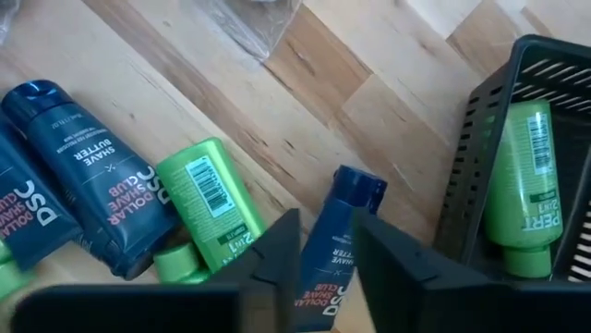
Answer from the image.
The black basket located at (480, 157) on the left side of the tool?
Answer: No.
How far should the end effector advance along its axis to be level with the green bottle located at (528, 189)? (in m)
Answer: 0.051 m.
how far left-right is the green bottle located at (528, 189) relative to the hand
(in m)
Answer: Right 0.113 m.
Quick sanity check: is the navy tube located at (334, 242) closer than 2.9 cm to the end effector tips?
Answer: No.
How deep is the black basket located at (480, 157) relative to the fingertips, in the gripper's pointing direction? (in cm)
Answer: 4.2 cm.
